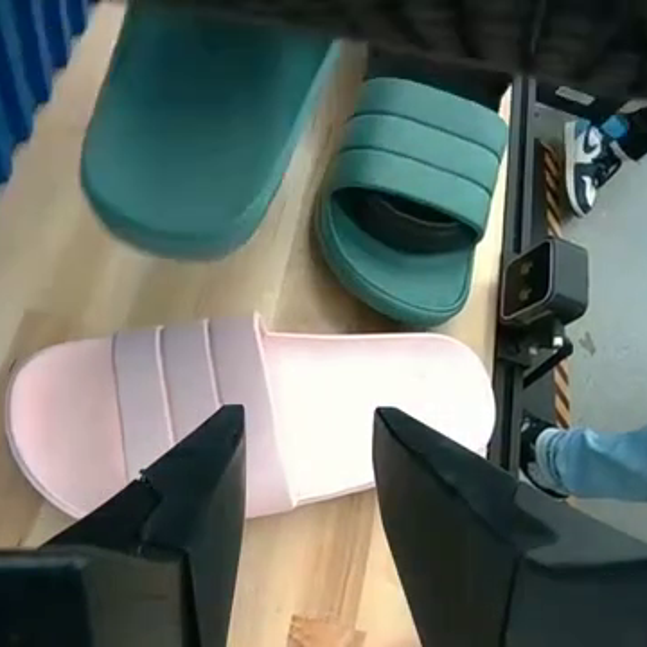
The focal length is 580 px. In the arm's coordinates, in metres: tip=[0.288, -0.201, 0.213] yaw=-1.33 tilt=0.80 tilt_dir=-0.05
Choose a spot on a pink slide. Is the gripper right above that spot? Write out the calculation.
Pink slide: pixel (272, 425)
Where the gripper would land: (163, 522)
Offset right in the image ≈ 0.036 m
Offset up in the image ≈ 0.037 m
Image right, in the arm's axes = (cos(yaw), sin(yaw)) = (cos(-1.33), sin(-1.33)) = (0.238, -0.971)
Image up, in the arm's axes = (-sin(yaw), cos(yaw)) = (0.971, 0.238)
Move = offset right * image right + offset up * image up = 0.036 * (0.238, -0.971) + 0.037 * (0.971, 0.238) = (0.044, -0.026) m
Goal = tip + move = (0.288, -0.201) + (0.044, -0.026) = (0.332, -0.227) m
Distance to move = sqrt(0.044^2 + (-0.026)^2) = 0.051 m
Lined up (within 0.02 m)? 0.051 >= 0.02, so no
